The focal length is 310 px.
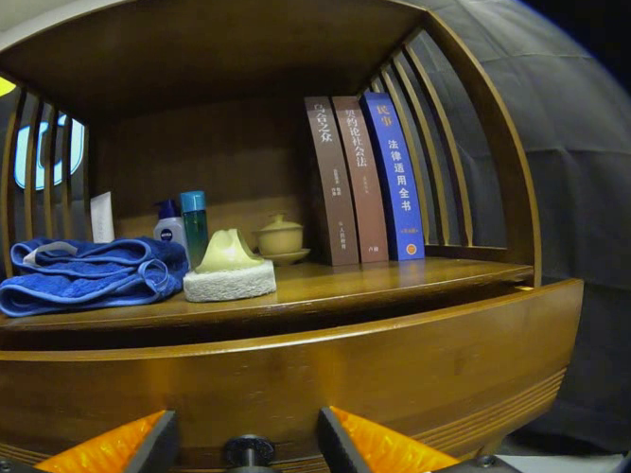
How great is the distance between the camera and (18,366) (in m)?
0.09

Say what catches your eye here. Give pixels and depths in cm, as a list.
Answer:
- lidded ceramic cup [280, 236]: 44.0 cm
- white sponge [229, 282]: 21.4 cm

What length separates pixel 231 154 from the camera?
53.5 centimetres

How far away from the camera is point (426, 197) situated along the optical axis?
41.0 centimetres

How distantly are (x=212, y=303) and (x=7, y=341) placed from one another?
0.604 ft

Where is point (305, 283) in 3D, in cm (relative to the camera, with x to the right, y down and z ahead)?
(-0.9, 4.6, 26.4)

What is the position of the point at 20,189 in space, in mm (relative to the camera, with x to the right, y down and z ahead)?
(-378, -100, 269)

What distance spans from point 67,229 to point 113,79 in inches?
11.31

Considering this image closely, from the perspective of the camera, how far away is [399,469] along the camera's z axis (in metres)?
0.07

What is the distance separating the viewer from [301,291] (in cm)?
22.8

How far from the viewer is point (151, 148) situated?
1.661ft

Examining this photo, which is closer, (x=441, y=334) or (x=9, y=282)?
(x=441, y=334)

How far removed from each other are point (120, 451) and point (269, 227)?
0.40m

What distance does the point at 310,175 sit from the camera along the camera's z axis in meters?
0.46

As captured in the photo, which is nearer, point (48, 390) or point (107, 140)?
point (48, 390)

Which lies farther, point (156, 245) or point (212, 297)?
point (156, 245)

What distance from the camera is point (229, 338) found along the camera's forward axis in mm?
180

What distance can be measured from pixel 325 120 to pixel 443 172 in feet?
0.57
